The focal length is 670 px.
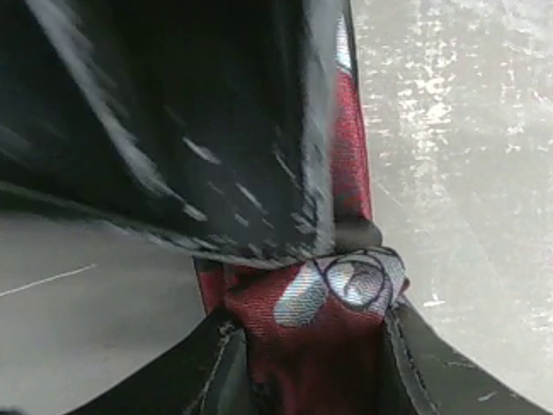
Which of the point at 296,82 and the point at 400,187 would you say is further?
the point at 400,187

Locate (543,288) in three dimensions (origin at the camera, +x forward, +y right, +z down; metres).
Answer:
(0.159, 0.066, 0.020)

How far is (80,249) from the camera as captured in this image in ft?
0.502

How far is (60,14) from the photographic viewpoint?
0.222 ft

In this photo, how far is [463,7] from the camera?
0.465ft

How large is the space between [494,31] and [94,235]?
3.93 inches

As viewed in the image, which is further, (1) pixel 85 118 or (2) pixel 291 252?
(2) pixel 291 252

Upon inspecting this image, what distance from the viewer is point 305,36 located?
77mm

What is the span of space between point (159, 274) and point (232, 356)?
0.057 m

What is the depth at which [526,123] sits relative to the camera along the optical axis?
0.149m

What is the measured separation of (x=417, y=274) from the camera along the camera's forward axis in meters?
0.157

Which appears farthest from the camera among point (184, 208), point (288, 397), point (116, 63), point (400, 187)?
point (400, 187)

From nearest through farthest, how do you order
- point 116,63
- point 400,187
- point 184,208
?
point 116,63, point 184,208, point 400,187

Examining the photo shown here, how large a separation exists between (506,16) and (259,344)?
0.088 m

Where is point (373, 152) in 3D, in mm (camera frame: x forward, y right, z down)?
(149, 22, -12)

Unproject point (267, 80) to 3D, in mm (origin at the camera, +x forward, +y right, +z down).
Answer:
(81, -1, -15)

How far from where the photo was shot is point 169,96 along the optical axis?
7.9 centimetres

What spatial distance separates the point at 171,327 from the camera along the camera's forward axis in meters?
0.159

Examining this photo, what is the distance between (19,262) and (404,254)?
0.089 m

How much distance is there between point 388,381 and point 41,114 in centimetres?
6.4

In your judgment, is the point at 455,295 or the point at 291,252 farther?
the point at 455,295

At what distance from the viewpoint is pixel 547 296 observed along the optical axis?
16.0cm
